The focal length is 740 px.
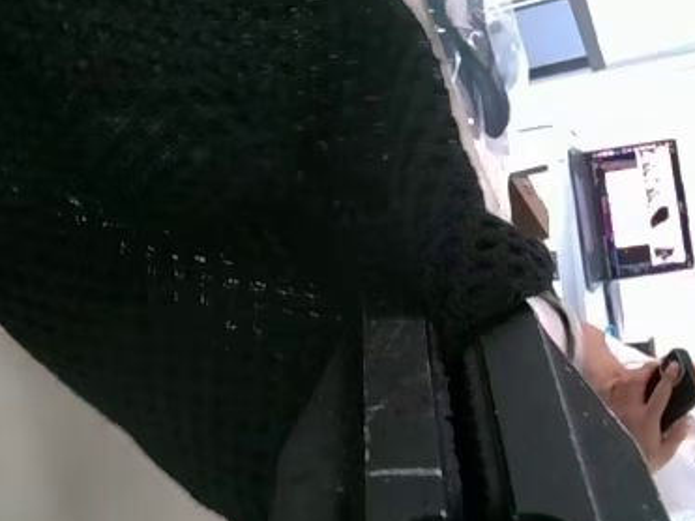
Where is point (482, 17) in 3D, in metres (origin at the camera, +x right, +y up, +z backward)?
(0.109, 0.196, -0.586)

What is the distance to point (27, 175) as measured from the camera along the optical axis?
103 mm

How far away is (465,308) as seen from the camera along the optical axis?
77mm

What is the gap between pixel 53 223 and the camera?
10.4 centimetres

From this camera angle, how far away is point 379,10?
0.327 ft

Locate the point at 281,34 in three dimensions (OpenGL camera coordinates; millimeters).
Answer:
(-9, 30, -97)

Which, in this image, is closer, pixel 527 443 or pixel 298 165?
pixel 527 443

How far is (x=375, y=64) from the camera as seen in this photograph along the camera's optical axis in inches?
3.76

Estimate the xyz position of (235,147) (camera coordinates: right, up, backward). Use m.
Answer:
(-0.015, 0.015, -0.096)

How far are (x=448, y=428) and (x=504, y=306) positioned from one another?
0.02m

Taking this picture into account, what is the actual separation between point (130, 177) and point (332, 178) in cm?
2.8

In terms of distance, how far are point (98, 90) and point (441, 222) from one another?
48 millimetres

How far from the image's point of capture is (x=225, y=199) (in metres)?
0.10

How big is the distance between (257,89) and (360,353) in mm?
40

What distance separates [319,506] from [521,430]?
0.061 ft

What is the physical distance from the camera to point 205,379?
10.1 centimetres

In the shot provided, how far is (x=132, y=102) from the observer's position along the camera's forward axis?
0.315 ft

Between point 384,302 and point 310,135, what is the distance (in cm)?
2.5

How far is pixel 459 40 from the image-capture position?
0.55 m

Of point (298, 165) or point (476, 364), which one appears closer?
point (476, 364)

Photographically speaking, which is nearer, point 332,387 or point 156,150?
point 332,387
